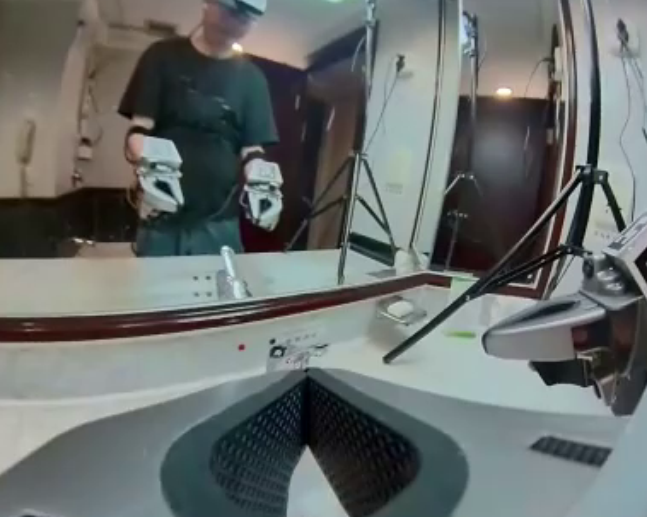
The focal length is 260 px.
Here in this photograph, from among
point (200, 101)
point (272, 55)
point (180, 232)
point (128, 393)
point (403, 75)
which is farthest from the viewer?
point (272, 55)

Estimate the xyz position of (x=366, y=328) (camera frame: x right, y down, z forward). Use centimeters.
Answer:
(9.1, 15.0, 54.2)

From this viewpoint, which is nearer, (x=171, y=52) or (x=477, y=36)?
(x=171, y=52)

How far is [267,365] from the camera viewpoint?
0.41m

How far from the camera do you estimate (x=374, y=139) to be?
103.5cm

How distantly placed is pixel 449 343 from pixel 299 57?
190.8cm

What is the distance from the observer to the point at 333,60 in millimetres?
1437

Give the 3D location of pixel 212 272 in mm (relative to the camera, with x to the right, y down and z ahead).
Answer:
(-337, 45, 741)

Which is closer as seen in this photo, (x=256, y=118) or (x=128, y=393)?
(x=128, y=393)

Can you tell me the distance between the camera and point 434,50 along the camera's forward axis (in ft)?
2.65

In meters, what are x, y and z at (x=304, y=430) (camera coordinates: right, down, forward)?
(-0.007, 0.075, 0.102)

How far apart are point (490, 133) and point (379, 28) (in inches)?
31.13

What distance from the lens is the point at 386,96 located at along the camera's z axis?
0.98 meters

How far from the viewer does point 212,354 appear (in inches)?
13.56

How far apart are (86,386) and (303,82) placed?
2001 mm

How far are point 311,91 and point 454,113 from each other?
3.906ft

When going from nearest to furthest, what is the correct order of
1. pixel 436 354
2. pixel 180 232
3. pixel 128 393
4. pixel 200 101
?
pixel 128 393, pixel 436 354, pixel 200 101, pixel 180 232

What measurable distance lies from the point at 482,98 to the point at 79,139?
92.14 inches

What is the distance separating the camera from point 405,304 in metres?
0.53

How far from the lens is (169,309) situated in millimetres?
299

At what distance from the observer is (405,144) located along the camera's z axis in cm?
95.3

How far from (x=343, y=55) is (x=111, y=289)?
69.73 inches

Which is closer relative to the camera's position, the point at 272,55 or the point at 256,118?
the point at 256,118
